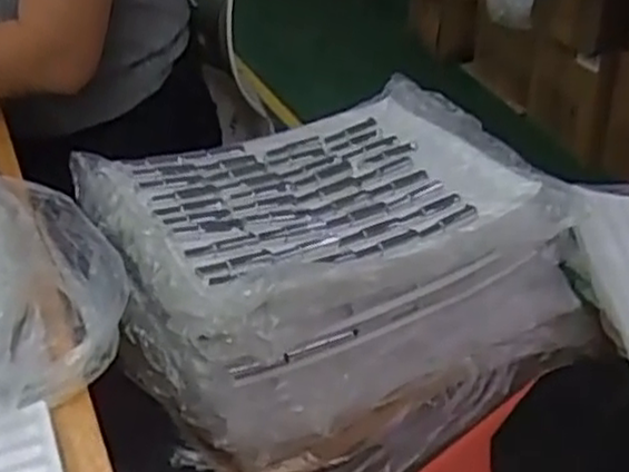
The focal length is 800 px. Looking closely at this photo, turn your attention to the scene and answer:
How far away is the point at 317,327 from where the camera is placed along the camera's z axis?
79.0 centimetres

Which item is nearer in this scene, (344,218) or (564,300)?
(344,218)

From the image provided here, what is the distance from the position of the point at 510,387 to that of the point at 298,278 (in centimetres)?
30.2

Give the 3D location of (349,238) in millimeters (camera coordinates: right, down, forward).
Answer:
(37, 3, 842)

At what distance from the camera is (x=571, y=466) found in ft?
2.29

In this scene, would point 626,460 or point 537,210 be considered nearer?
point 626,460

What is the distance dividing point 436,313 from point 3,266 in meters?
0.46

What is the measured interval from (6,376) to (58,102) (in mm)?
541

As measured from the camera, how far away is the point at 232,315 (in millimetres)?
683

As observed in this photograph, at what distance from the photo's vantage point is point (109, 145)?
1.05 metres

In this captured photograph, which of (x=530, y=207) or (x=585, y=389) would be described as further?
(x=530, y=207)

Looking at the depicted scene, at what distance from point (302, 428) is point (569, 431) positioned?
0.828 feet

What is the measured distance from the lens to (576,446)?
70.5 cm

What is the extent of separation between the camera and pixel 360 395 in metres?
0.83

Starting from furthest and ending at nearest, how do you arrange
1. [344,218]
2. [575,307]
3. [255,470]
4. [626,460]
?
1. [575,307]
2. [344,218]
3. [255,470]
4. [626,460]

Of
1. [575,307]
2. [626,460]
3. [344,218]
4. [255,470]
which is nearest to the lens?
[626,460]

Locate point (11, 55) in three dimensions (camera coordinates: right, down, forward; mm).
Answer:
(-355, -212, 947)

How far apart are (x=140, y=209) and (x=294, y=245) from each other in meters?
0.17

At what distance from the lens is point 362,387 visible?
2.747ft

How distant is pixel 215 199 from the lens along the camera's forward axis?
34.72 inches

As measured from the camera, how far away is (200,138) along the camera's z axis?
114.1cm

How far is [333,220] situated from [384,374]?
174mm

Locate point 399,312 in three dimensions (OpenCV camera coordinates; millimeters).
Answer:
(90, 81, 845)
